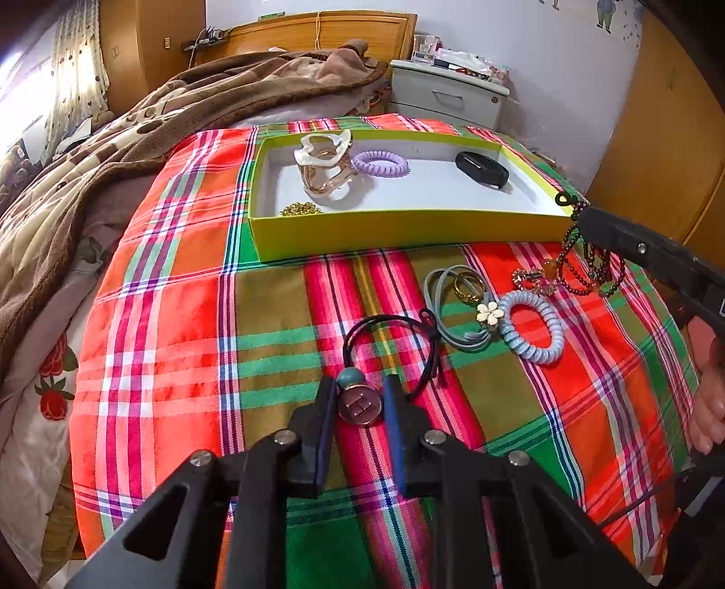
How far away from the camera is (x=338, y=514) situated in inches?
3.66

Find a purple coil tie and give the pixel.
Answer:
(379,163)

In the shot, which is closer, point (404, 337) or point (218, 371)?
point (218, 371)

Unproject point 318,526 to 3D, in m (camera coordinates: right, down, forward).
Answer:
(-0.016, 0.088, 0.088)

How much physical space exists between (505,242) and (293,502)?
0.736 feet

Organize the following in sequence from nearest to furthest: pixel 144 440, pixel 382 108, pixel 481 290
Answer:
1. pixel 144 440
2. pixel 481 290
3. pixel 382 108

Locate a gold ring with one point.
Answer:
[467, 283]

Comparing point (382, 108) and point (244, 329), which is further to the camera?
point (382, 108)

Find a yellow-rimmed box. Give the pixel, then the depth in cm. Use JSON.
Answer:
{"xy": [408, 229], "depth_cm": 16.8}

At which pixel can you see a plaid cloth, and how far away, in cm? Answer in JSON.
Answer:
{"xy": [190, 326], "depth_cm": 13.6}

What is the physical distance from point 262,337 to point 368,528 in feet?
0.346

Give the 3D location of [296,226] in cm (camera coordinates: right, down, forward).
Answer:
(-3.5, -4.8, 15.0)

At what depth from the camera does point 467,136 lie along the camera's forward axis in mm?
341

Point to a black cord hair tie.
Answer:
[394,340]

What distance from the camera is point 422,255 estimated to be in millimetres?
179

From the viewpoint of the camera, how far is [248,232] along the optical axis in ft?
0.607

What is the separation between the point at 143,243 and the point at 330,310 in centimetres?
17.3

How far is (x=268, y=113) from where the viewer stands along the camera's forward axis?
448 mm

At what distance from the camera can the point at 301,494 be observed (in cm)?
6.3

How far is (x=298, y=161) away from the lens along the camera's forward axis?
182 mm

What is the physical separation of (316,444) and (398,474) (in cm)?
2.5

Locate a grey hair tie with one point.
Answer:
(458, 308)

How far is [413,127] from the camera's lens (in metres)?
0.318
